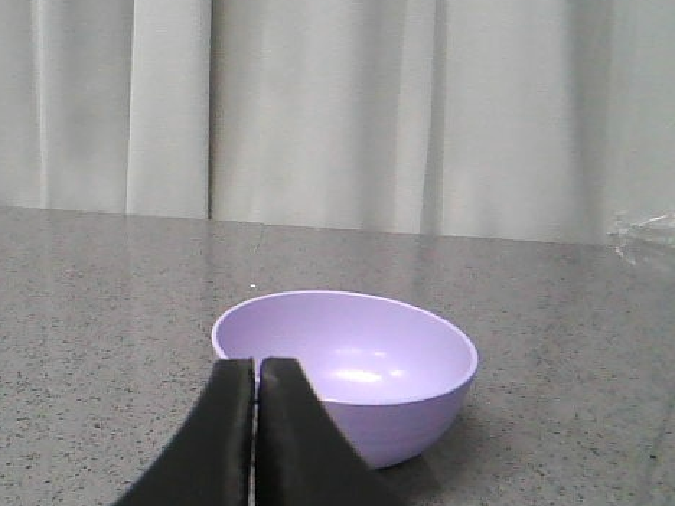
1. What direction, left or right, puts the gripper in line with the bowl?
right
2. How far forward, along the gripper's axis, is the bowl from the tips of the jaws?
25.7 cm
